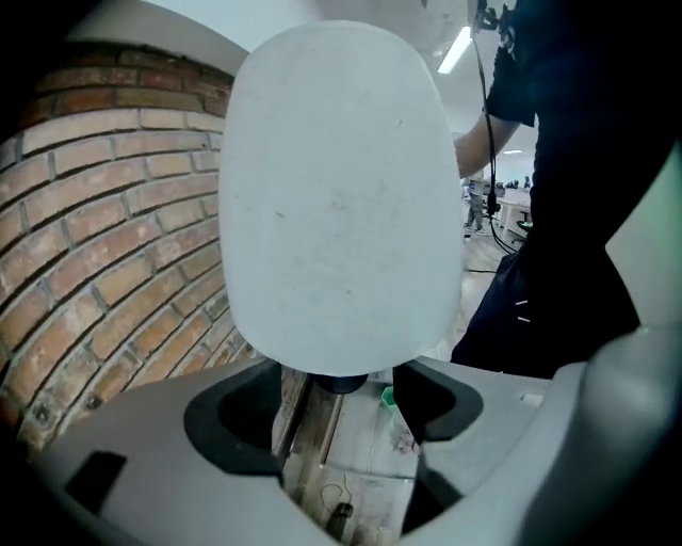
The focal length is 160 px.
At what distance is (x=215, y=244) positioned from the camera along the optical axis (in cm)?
36.1

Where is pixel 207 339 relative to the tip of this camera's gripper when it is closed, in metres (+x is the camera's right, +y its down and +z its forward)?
(-0.342, 0.112, 0.211)

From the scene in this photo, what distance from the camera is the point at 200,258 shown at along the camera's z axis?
319 millimetres

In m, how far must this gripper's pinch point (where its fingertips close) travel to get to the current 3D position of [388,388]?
0.51

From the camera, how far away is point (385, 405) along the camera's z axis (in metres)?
0.47

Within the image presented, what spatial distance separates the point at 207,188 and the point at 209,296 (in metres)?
0.28

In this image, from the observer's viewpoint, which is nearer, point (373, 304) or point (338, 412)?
point (373, 304)

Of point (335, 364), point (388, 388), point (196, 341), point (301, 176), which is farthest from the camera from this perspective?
point (388, 388)

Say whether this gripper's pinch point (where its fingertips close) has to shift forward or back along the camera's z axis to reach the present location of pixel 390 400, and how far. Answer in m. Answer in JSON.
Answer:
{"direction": "forward", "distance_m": 0.359}

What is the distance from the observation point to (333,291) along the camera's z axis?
0.06 meters

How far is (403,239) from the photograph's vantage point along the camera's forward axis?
0.190 ft

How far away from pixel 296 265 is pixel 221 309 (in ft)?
1.47

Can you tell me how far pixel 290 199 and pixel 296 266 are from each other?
0.02 m

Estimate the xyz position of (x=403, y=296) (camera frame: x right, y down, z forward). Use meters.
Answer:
(0.026, 0.010, 0.065)

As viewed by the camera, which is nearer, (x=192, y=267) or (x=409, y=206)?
(x=409, y=206)

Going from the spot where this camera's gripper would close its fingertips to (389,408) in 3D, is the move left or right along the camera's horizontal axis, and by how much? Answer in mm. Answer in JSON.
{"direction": "right", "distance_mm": 164}

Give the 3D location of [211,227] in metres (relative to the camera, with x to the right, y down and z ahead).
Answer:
(-0.333, -0.119, 0.344)

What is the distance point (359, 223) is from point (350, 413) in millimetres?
663

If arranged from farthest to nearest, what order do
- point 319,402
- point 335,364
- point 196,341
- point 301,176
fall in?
point 319,402, point 196,341, point 335,364, point 301,176

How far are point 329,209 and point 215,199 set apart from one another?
1.558ft

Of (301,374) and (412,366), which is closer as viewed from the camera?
(412,366)

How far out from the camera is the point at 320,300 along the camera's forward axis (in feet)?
0.21

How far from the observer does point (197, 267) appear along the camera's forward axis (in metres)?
0.31

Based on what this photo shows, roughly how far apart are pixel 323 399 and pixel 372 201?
1060mm

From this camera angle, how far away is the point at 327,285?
0.06 m

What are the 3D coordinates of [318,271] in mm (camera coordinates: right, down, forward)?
(-9, -1, 60)

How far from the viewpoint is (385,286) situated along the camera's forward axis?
63 mm
